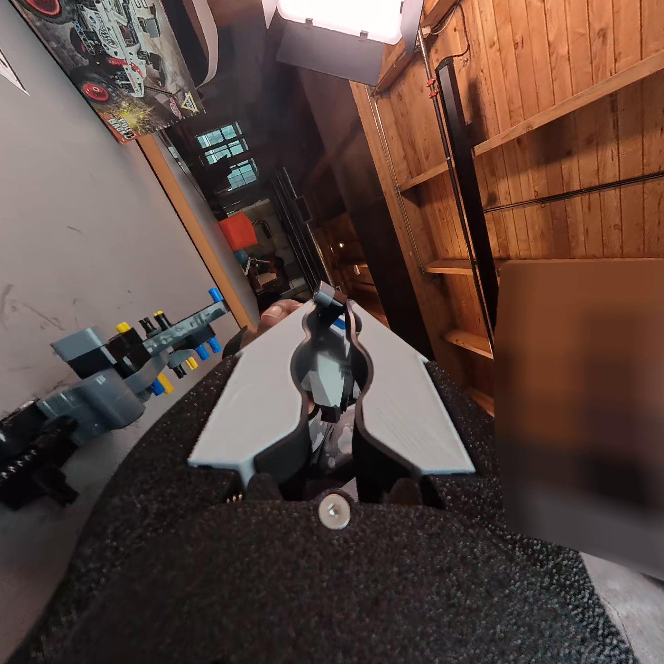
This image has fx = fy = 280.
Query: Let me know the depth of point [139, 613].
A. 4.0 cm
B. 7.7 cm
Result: A
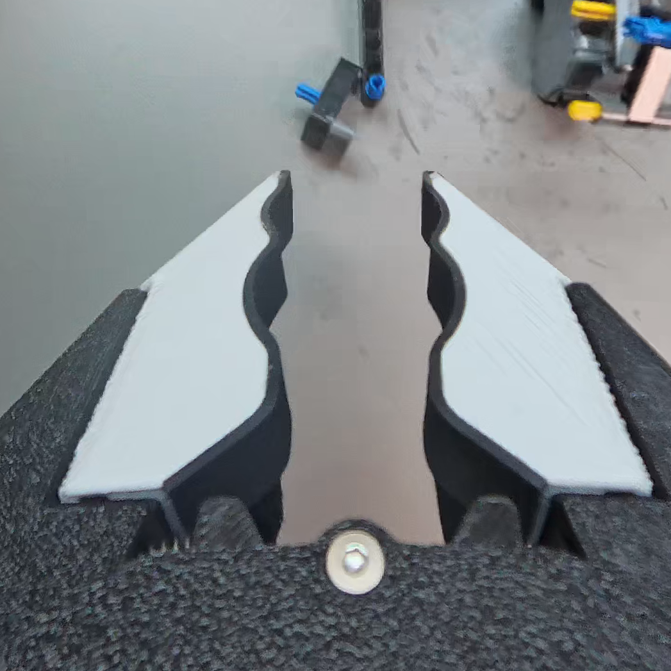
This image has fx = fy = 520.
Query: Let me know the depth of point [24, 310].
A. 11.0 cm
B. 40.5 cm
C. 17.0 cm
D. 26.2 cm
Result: C
